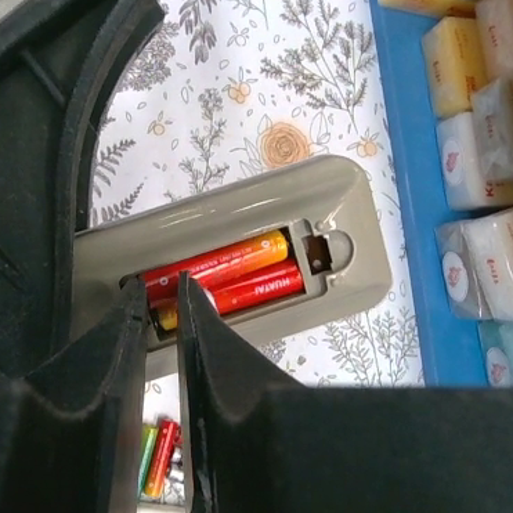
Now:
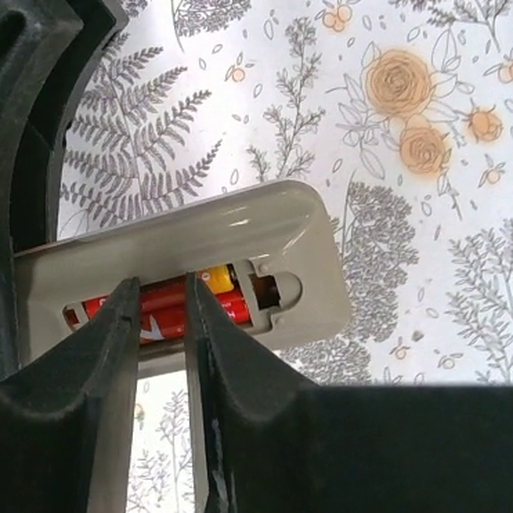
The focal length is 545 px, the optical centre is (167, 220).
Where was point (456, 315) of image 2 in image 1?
[331, 343]
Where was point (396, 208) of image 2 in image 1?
hidden
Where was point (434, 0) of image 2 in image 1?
[311, 88]
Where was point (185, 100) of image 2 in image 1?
[113, 146]
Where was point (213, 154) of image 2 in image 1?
[135, 195]
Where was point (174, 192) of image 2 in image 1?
hidden
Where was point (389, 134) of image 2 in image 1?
hidden
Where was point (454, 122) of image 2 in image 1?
hidden
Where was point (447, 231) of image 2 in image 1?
hidden
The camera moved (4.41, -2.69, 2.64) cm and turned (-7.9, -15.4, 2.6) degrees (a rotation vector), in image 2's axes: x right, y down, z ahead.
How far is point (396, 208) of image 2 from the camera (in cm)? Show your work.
Match in image 1: hidden, so can't triangulate
Depth by eye ≈ 30.9 cm
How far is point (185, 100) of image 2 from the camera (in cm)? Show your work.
Match in image 1: (113, 146)
Lens distortion: small
With the camera's turn undone = (113, 146) rotated by (7.9, 15.4, -2.6) degrees = (256, 65)
Shift in x = 256 - 185 = 71 px
Pixels from centre = 256 - 167 = 89 px
Depth = (focal length × move right - pixels from centre × move ahead) / shift = (545 × 4.41 - 89 × 2.64) / 71 = (2403.45 - 234.96) / 71 = 2168.49 / 71 = 30.5 cm
